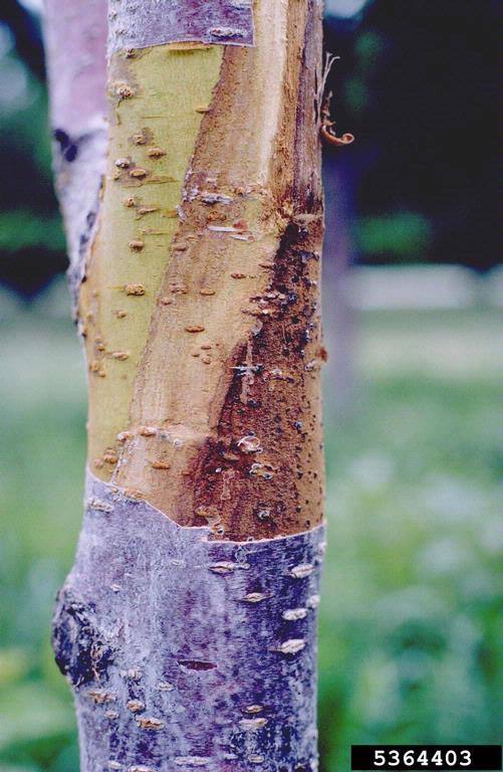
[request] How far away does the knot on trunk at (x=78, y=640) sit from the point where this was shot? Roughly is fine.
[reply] Looking through the camera, the knot on trunk at (x=78, y=640) is about 434 mm away.
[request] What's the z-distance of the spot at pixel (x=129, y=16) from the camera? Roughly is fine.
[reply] The spot at pixel (x=129, y=16) lies at roughly 420 mm from the camera.
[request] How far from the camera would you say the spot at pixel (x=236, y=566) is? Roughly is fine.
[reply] The distance between the lens and the spot at pixel (x=236, y=566) is 415 mm.
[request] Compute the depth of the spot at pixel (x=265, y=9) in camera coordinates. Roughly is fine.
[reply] The distance from the camera to the spot at pixel (x=265, y=9) is 412 mm.
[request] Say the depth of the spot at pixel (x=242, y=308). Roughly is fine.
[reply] From where the picture was taken, the spot at pixel (x=242, y=308) is about 411 mm away.
